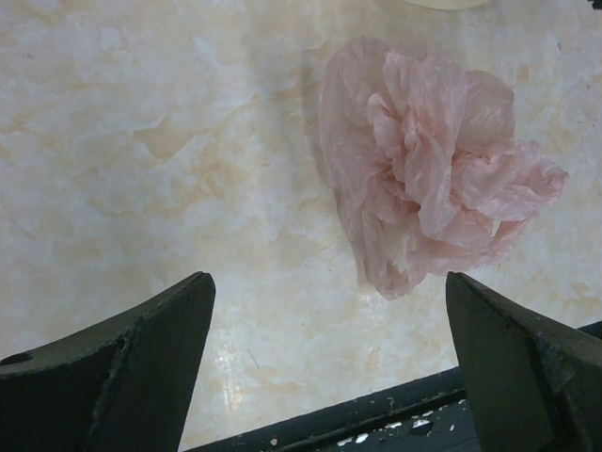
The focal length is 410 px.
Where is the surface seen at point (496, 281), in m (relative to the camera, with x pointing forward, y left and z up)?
(0.394, -0.196, -0.055)

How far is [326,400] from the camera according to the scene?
1.163 feet

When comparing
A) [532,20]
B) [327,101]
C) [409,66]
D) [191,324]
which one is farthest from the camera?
[532,20]

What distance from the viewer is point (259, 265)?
336 mm

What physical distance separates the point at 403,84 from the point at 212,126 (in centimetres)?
15.6

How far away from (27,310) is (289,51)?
277 mm

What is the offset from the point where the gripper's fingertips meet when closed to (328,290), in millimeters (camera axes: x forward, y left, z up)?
(203, -14, -36)

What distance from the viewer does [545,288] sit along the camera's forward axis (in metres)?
0.410

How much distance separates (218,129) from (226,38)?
7.3 centimetres

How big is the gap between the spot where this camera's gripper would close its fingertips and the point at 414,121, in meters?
0.143

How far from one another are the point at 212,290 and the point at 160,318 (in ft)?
0.156

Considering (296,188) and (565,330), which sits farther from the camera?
(296,188)

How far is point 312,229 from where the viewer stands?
0.347 m

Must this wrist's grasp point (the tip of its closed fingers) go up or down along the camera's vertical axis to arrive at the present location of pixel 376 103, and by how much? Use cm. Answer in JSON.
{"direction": "up", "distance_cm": 9.7}

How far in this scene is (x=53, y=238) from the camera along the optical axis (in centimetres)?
30.0

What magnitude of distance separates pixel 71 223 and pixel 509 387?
303mm

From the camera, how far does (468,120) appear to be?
11.14 inches

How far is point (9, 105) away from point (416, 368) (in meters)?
0.387

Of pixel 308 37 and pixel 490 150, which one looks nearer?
pixel 490 150

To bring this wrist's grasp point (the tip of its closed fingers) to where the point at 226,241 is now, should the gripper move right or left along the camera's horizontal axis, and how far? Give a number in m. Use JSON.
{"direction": "left", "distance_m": 0.069}

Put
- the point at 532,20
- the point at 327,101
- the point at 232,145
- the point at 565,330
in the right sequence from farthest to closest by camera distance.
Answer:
the point at 532,20 → the point at 232,145 → the point at 327,101 → the point at 565,330

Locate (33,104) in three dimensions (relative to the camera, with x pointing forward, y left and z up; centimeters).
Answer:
(29.4, 18.6, 8.4)

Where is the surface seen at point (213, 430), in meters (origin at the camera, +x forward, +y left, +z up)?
(0.332, 0.070, -0.166)

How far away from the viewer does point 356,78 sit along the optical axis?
260 millimetres

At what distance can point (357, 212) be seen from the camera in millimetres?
337

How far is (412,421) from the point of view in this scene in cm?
37.4

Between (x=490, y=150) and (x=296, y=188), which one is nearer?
(x=490, y=150)
